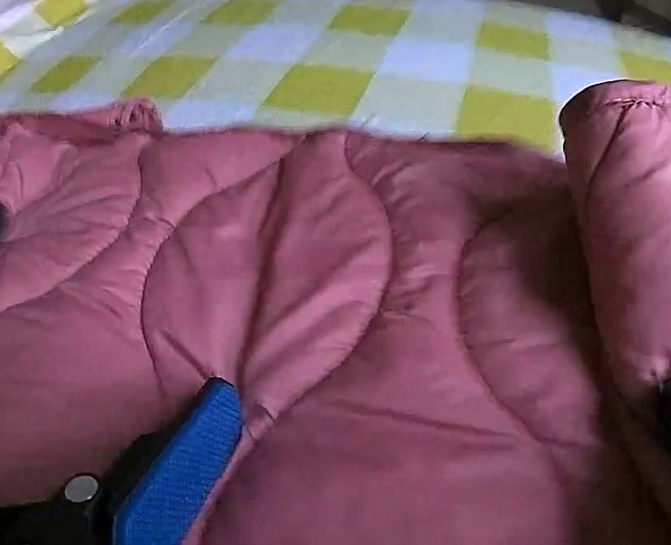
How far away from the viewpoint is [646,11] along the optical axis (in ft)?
1.958

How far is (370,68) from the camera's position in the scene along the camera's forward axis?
11.67 inches

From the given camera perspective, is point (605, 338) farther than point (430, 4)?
No

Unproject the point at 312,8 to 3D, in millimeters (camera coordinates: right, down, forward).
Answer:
(-27, -209, 365)

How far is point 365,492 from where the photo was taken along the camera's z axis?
0.340 feet

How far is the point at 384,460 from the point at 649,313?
7.1 centimetres

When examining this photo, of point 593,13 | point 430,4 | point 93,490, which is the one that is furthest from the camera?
point 593,13

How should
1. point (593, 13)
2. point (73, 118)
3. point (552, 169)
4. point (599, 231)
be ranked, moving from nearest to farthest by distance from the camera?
point (599, 231) → point (552, 169) → point (73, 118) → point (593, 13)

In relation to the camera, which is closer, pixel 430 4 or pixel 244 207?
pixel 244 207

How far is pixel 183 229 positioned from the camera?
161mm

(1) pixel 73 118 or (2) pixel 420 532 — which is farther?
(1) pixel 73 118

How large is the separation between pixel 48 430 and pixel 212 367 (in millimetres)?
52

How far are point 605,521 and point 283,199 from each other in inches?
5.30

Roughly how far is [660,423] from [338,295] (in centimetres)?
9.0

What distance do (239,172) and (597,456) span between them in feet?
0.487

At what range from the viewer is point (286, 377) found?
12.5 centimetres

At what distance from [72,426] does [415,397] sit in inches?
3.60

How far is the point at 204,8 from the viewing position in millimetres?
384

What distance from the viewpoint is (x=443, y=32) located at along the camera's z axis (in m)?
0.328

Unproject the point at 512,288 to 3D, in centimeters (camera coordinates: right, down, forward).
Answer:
(4.9, 0.5, 13.5)

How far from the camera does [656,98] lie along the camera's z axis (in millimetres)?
119

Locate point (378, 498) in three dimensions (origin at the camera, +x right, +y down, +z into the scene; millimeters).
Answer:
(7, 50, 103)

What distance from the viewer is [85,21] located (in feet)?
1.322
